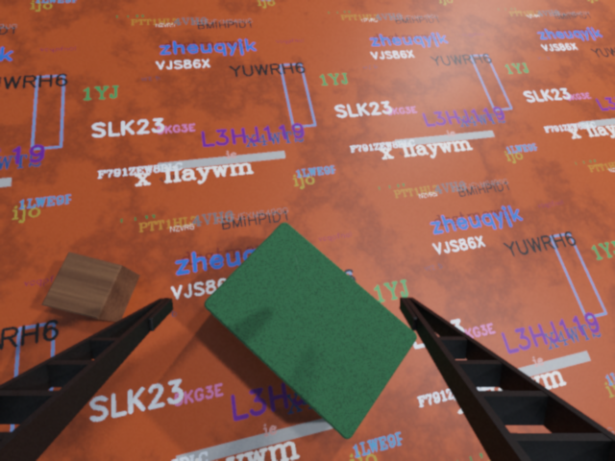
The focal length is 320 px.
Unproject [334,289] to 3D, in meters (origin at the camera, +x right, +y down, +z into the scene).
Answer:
(0.016, 0.034, 0.188)

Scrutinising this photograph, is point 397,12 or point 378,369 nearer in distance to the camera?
point 378,369

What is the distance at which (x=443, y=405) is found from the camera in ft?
0.70

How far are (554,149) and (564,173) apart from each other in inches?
0.97

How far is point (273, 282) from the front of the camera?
7.26 inches

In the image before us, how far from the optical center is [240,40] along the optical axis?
0.29m

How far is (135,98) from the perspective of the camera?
0.26 m

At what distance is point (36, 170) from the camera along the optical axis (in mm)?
229

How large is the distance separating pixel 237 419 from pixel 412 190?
205mm

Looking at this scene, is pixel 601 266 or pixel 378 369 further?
pixel 601 266

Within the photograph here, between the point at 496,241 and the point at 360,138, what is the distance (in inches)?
5.37

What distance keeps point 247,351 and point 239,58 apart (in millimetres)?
242

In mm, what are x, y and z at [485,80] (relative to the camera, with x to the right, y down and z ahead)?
(172, -146, 314)

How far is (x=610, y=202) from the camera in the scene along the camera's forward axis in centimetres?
28.5

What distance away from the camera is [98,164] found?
0.24 metres

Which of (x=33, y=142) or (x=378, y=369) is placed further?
(x=33, y=142)

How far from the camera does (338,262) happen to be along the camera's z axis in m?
0.23
